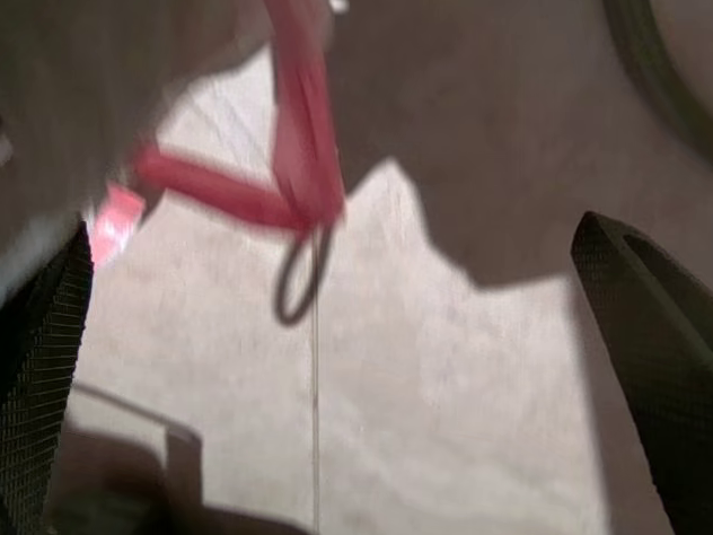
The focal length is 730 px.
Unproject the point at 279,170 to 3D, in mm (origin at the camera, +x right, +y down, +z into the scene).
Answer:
(-36, -44, 330)

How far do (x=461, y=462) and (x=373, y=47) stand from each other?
8.90 inches

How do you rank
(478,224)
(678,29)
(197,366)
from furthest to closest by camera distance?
(197,366) → (478,224) → (678,29)

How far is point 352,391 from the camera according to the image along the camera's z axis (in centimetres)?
38.8

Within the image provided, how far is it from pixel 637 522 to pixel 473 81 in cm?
25.8

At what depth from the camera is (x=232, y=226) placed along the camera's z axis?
346 mm

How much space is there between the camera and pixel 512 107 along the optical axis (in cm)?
30.2

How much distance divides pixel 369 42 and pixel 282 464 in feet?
0.81

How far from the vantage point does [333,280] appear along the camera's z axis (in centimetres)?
35.5

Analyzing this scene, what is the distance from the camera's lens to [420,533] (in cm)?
43.5

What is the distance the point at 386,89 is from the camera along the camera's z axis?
0.30 m

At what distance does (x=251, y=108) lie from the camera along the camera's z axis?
12.51 inches

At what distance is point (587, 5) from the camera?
27.9 cm

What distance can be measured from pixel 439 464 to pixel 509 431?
44 mm

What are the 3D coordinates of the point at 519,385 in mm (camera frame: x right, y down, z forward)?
(79, 58, 371)

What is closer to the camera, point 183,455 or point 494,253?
point 494,253

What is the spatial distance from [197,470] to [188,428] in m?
0.03

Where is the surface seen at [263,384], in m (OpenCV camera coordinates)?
(-0.052, 0.063, 0.393)

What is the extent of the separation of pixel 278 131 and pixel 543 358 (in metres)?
0.17

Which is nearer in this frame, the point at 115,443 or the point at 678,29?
the point at 678,29

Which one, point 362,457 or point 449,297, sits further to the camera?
point 362,457

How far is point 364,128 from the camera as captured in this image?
31.5cm

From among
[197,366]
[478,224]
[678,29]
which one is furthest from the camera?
[197,366]
